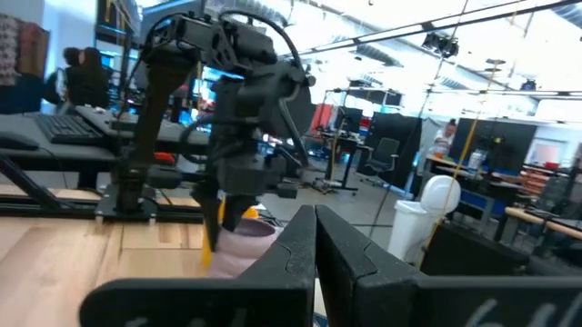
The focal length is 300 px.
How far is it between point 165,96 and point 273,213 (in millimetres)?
2926

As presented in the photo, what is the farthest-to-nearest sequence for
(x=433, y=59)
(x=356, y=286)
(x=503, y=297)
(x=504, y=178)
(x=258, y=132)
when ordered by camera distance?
(x=433, y=59) → (x=504, y=178) → (x=258, y=132) → (x=356, y=286) → (x=503, y=297)

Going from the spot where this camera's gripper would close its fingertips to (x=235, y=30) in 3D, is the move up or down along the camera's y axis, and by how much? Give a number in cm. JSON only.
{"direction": "up", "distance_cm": 18.2}

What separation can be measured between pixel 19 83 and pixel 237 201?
488.9 cm

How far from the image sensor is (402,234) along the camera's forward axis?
2.57 m

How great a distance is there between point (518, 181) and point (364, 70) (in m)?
3.25

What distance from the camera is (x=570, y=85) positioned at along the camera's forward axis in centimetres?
407.3

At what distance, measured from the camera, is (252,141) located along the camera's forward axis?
343mm

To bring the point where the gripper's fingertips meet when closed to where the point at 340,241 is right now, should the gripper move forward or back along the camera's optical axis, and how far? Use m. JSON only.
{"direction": "back", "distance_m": 0.034}

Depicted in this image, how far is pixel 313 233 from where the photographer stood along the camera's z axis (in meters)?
0.08

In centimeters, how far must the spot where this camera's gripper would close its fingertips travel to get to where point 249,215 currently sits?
39.6

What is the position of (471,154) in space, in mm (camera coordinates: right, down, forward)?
(1672, -92, 2656)

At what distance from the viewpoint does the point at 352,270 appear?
63 mm

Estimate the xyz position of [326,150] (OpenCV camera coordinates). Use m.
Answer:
(0.643, -0.249, 4.997)

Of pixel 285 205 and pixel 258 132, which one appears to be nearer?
pixel 258 132

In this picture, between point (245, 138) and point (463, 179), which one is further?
point (463, 179)

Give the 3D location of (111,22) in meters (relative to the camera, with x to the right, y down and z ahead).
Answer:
(-2.860, -2.314, 4.704)

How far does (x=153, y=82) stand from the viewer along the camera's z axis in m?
0.54

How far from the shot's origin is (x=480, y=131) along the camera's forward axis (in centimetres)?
261.7

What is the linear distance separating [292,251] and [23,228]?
71.7 centimetres

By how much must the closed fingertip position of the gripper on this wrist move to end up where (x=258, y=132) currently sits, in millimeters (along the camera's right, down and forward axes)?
(-43, -55, 219)

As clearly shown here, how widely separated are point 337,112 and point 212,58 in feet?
15.40

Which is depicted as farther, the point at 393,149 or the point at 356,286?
the point at 393,149

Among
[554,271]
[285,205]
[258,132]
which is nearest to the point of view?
[258,132]

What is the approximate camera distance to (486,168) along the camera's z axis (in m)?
2.56

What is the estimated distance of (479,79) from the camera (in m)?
4.45

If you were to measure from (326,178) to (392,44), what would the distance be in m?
2.44
